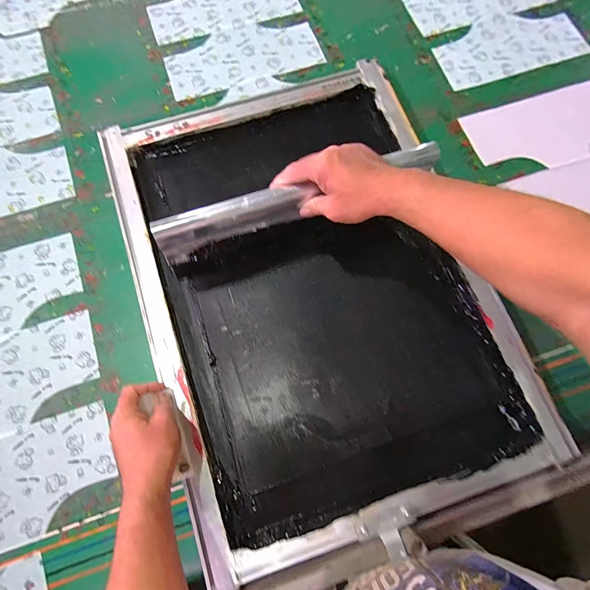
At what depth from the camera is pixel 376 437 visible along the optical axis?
1.530 feet

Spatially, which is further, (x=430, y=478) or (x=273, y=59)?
(x=273, y=59)

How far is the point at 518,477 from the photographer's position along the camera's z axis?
17.68 inches

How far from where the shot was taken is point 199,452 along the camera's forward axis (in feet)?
1.429

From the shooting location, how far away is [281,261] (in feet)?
1.815

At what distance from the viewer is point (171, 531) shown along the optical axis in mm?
322

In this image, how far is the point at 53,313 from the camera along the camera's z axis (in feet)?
1.719

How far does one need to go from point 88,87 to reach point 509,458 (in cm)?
99.1

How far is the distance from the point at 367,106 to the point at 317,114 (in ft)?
0.310

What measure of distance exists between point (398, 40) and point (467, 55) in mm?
149

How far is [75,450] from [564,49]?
1202 millimetres

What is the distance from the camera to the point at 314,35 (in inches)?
29.58

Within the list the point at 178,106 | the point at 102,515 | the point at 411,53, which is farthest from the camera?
the point at 411,53

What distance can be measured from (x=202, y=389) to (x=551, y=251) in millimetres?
450

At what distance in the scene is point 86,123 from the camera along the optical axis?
654 millimetres

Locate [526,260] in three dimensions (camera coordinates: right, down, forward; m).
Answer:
(0.211, -0.029, 0.309)

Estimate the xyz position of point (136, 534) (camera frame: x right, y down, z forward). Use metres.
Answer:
(-0.155, 0.234, 0.293)

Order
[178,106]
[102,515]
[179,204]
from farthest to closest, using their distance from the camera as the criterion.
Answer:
[178,106]
[179,204]
[102,515]

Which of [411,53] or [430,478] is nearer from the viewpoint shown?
[430,478]

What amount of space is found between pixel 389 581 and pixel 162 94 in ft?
2.846

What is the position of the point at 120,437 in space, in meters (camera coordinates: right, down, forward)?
(-0.207, 0.171, 0.366)

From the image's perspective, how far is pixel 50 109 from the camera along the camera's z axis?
2.184 feet

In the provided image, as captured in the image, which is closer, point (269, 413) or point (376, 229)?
point (269, 413)
